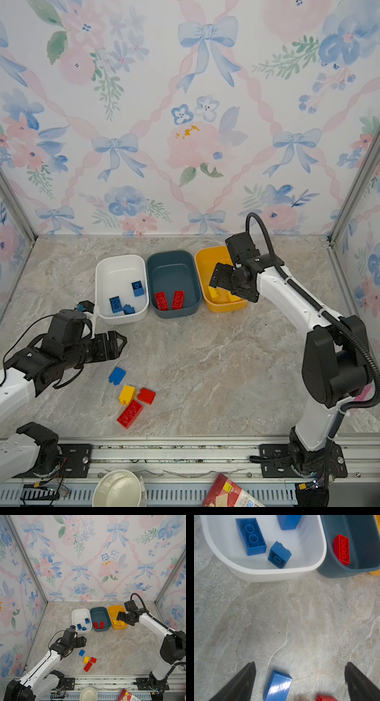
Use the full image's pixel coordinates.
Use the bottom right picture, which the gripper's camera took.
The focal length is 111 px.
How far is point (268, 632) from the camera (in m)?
0.189
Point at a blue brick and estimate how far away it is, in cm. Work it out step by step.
Position in the image: (278, 685)
Endpoints: (267, 684), (288, 691)
Size in the image = sqrt((288 - 267)**2 + (691 - 684)**2) = 22 px
Physical size ~ 3.5 cm
Distance = focal length * physical size / size in the image = 111 * 3.5 / 22 = 17.7 cm
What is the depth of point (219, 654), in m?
0.158
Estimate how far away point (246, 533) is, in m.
0.176
